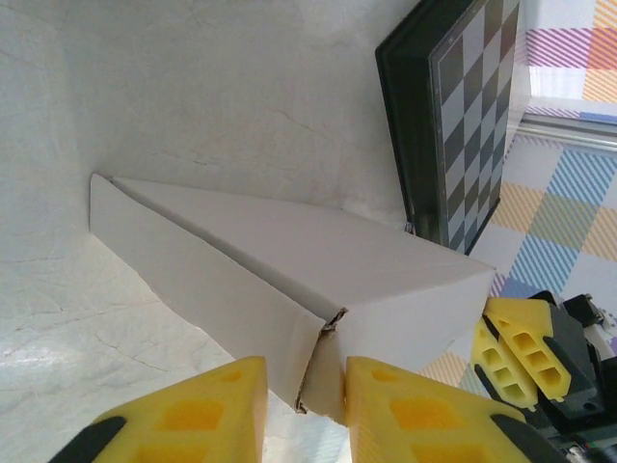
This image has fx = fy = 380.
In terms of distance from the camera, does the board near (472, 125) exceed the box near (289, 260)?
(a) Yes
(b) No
(a)
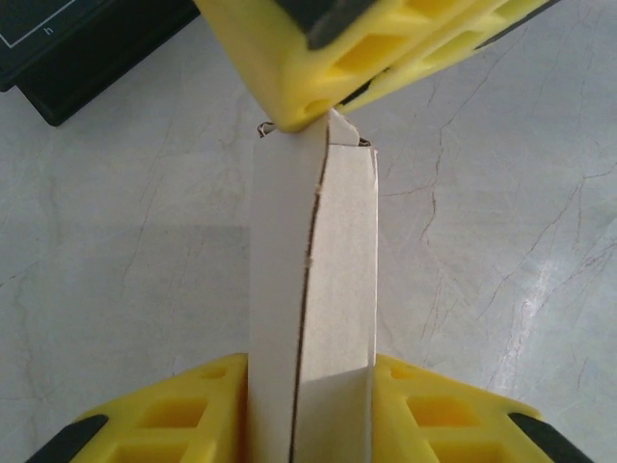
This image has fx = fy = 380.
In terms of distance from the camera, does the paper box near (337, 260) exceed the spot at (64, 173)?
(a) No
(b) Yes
(a)
